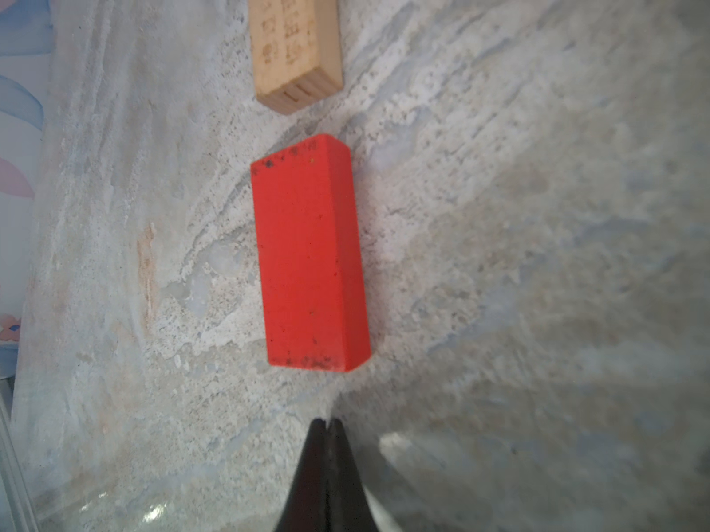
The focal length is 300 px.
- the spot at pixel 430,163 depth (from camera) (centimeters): 8
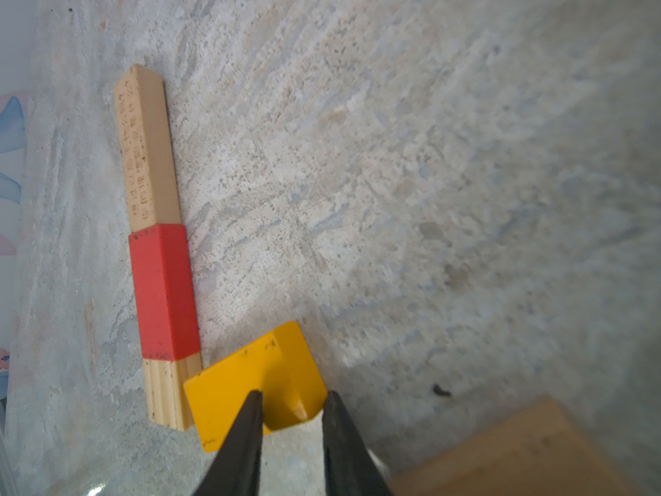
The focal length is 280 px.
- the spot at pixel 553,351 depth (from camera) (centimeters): 7
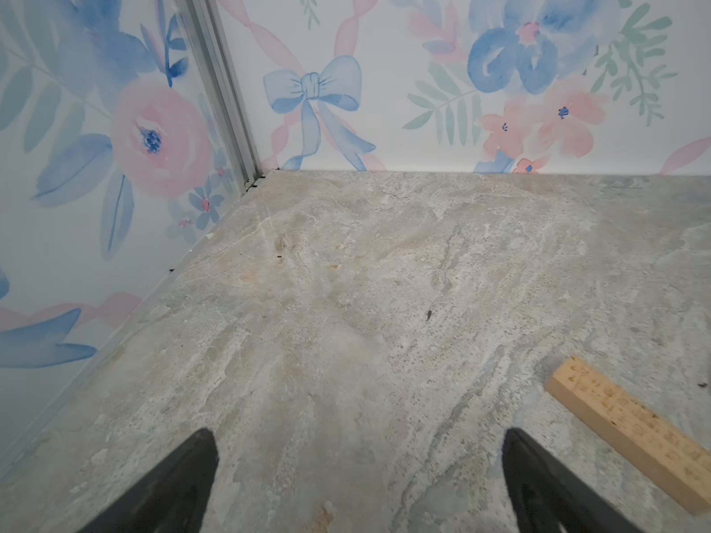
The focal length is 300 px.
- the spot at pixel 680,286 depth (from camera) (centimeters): 23
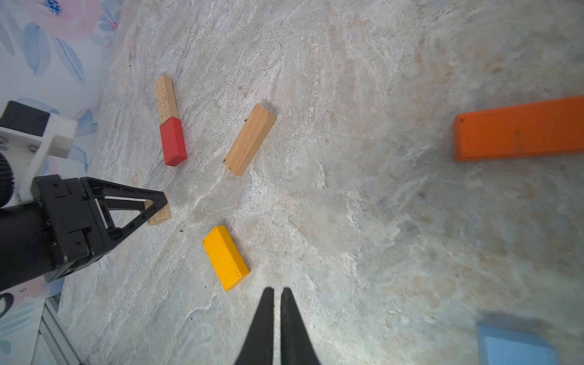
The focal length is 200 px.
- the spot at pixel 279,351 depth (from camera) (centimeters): 19
